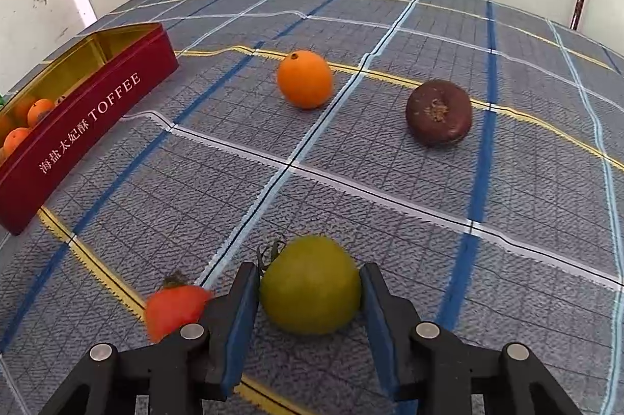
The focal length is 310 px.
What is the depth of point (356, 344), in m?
0.11
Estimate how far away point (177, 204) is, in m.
0.17
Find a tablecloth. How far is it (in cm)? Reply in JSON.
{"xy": [539, 202], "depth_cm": 14.3}
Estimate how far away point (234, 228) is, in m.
0.16
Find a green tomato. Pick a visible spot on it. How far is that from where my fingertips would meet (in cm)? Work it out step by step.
Where the fingertips would meet: pixel (310, 277), depth ≈ 12.9 cm
Green tomato: pixel (310, 285), depth ≈ 9.4 cm
Ahead = object depth − fingertip depth = 9.4 − 12.9 = -3.5 cm
Right of the fingertips ≈ 0.0 cm
Down from the fingertips ≈ -0.7 cm
Distance = √(ahead² + right² + down²) = √((-3.5)² + 0.0² + (-0.7)²) = 3.6 cm
